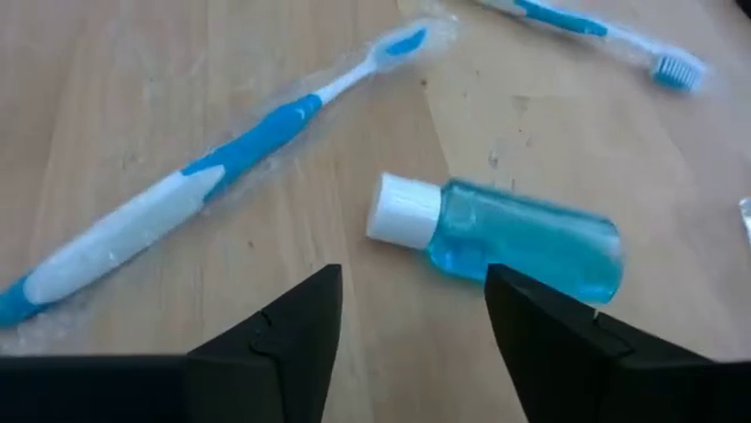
Input: Moving the toothbrush at <129, 229> only sideways to close the gap with the white cap at <405, 206>, does it go left or right?
Output: right
Input: To centre the toothbrush at <129, 229> in a zoomed-in view, which direction should the image itself be dragged, left or right?
Output: right
